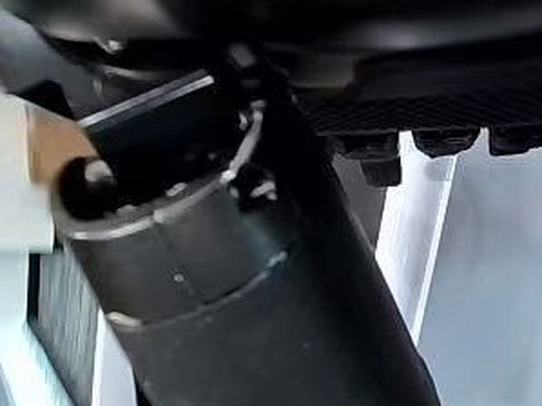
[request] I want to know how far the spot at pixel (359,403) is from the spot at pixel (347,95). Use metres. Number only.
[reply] 0.039
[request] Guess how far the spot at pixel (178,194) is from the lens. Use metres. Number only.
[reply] 0.061
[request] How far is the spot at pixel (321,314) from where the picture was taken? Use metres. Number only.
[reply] 0.065
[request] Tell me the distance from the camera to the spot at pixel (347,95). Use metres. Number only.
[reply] 0.068
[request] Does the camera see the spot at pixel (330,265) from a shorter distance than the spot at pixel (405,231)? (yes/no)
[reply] Yes
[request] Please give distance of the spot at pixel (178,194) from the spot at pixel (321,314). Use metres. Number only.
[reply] 0.021
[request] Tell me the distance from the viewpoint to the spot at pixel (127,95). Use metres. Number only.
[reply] 0.064
